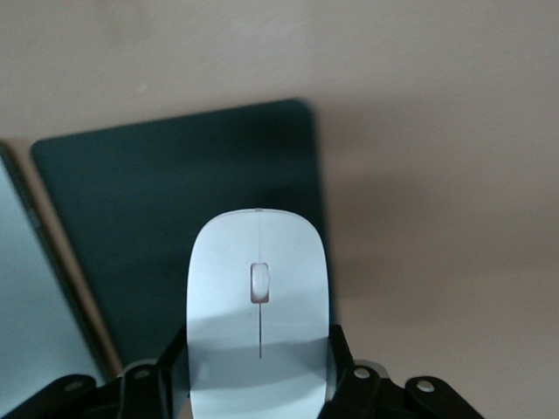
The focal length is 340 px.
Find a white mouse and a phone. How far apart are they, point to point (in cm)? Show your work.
White mouse: at (257, 290), depth ≈ 13.4 cm
Phone: at (47, 345), depth ≈ 23.1 cm
Gap across the image ≈ 16.3 cm
Depth gap = 23.1 − 13.4 = 9.7 cm
Total distance = √(gap across the image² + depth gap²) = √(16.3² + 9.7²) = 19.0 cm
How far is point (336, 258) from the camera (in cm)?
22.2
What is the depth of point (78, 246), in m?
0.212
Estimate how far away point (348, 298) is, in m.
0.234
